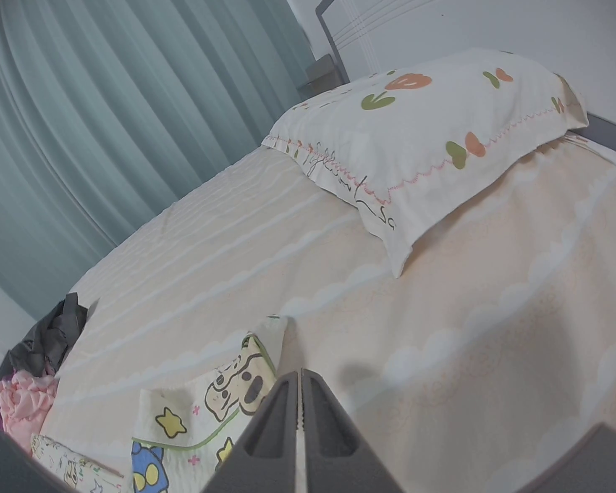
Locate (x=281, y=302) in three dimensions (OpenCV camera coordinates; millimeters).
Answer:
(-21, 45, 169)

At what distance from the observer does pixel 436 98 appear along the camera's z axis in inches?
6.29

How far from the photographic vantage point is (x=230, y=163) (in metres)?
1.176

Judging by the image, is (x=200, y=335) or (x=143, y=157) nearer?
(x=200, y=335)

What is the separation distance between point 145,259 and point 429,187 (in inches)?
23.03

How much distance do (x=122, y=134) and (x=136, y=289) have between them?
1.127 metres

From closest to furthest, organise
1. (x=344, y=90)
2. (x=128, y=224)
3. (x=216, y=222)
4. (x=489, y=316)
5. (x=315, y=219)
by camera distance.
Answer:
1. (x=489, y=316)
2. (x=315, y=219)
3. (x=216, y=222)
4. (x=344, y=90)
5. (x=128, y=224)

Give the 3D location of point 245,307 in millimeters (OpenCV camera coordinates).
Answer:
(-55, 54, 183)

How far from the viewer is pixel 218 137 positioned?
1083 millimetres

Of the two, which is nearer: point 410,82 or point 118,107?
point 410,82

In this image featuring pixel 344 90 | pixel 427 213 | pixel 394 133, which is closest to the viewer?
pixel 427 213

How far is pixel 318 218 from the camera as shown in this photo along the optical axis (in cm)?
24.1

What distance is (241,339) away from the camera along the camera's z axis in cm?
15.7

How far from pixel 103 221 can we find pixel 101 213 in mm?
57

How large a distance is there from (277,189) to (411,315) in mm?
306

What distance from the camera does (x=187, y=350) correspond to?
0.170 metres

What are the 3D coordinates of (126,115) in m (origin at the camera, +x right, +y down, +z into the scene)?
(-0.963, -0.731, 0.840)

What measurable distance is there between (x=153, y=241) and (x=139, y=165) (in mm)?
819

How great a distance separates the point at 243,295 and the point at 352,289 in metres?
0.105

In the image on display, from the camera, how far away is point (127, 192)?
3.400 ft

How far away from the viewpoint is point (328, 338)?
12.9 centimetres

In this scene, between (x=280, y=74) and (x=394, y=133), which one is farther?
(x=280, y=74)

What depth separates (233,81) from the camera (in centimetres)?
97.1
